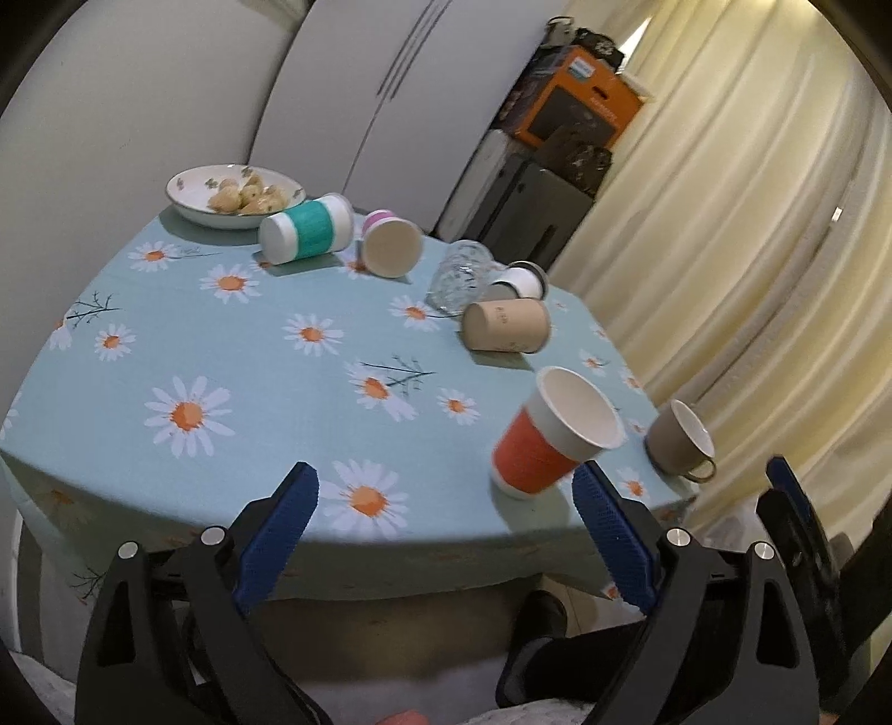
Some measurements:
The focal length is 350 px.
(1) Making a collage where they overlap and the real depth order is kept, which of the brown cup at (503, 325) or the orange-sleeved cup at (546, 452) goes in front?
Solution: the orange-sleeved cup
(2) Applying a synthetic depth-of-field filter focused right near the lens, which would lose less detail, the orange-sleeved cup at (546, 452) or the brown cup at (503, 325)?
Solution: the orange-sleeved cup
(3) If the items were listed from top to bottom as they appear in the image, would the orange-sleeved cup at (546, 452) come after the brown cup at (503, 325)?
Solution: yes
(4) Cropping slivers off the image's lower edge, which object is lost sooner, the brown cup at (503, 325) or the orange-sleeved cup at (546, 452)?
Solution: the orange-sleeved cup
